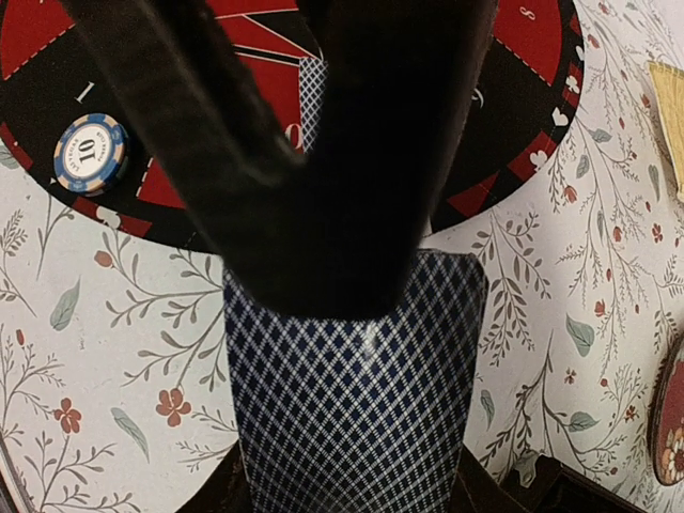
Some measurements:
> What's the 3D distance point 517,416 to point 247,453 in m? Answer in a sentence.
A straight line from point 517,416 to point 247,453 would be 0.173 m long.
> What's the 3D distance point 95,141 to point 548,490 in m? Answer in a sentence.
A straight line from point 95,141 to point 548,490 would be 0.285 m long.
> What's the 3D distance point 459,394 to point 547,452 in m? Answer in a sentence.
A straight line from point 459,394 to point 547,452 would be 0.184 m long.
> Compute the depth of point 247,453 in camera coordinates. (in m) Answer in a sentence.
The range from the camera to point 247,453 is 0.065 m.
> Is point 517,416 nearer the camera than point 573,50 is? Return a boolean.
True
